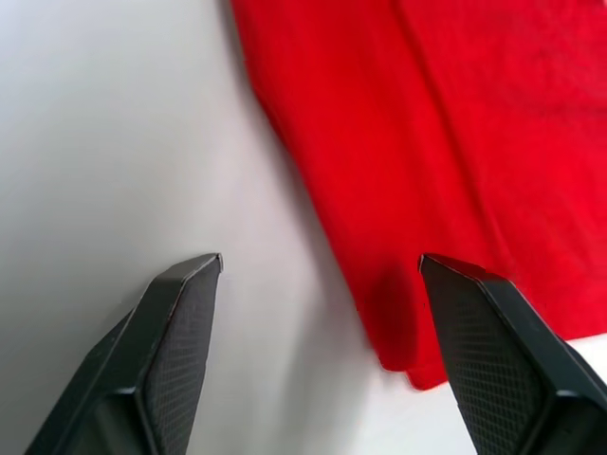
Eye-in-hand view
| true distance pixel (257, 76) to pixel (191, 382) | 8.4 cm |
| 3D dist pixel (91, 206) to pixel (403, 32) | 12.1 cm |
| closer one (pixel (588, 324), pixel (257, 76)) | Pixel (257, 76) |
